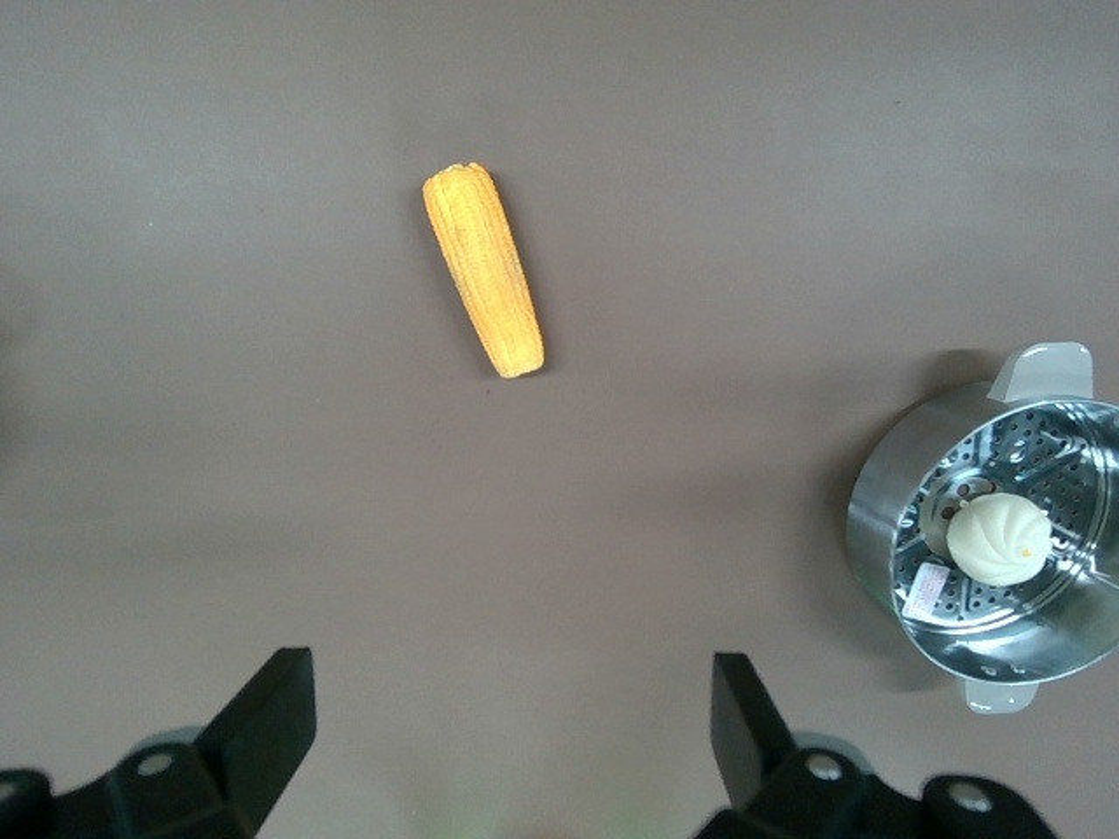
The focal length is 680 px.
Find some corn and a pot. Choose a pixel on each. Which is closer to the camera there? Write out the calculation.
Corn: at (460, 196), depth ≈ 45.9 cm
Pot: at (1027, 436), depth ≈ 56.0 cm
Comparison: 45.9 < 56.0
Closer to the camera: corn
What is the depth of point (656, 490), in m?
0.57
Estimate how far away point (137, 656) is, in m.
0.58
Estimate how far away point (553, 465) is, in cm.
55.8
